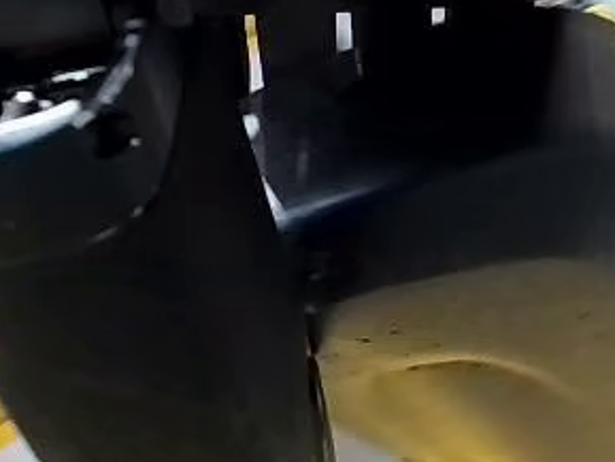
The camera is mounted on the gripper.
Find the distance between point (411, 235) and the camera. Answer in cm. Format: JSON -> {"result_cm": 8.1}
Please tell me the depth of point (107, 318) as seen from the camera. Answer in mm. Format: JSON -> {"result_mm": 69}
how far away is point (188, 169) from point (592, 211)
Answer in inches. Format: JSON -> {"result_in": 2.0}
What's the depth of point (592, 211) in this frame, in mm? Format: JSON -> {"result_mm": 81}
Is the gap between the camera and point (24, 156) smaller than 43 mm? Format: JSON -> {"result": false}
